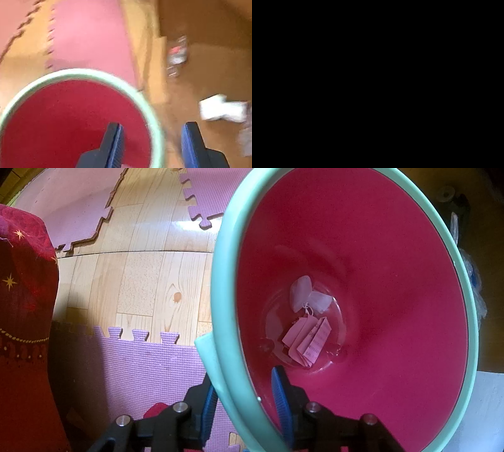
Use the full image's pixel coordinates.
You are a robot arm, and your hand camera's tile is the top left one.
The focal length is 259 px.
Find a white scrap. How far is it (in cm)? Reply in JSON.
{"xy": [220, 107], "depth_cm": 45.7}
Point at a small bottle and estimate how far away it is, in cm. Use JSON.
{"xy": [177, 50], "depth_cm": 55.7}
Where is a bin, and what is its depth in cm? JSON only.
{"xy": [18, 108], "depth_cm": 35.8}
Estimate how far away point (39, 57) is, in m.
0.753
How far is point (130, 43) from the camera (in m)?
0.775
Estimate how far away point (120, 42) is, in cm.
77.6
